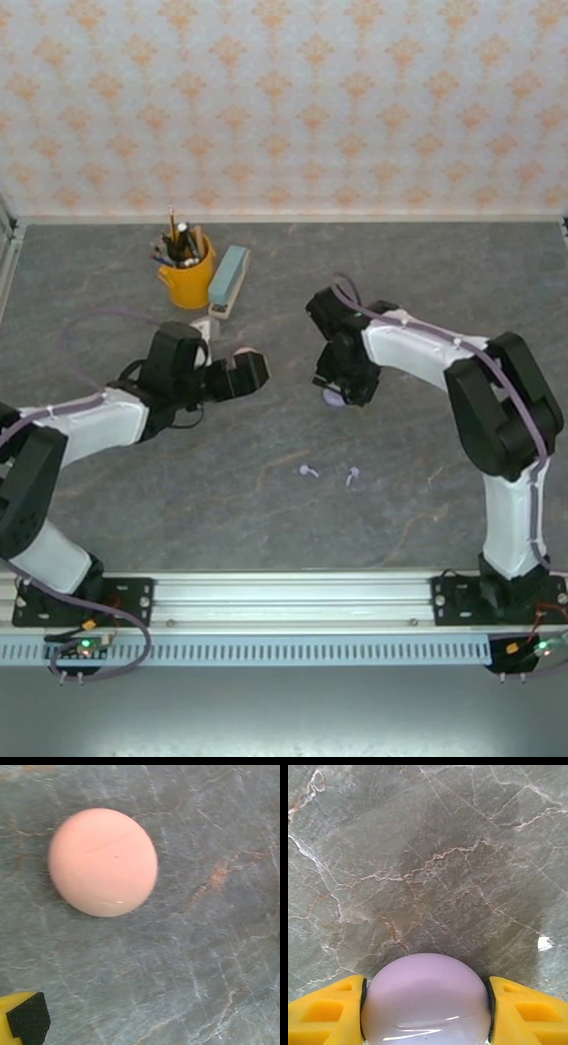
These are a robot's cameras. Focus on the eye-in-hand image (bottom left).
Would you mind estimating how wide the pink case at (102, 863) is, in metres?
The pink case at (102, 863): about 0.048 m.

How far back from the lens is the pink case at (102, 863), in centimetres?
It's 13.0 cm away.

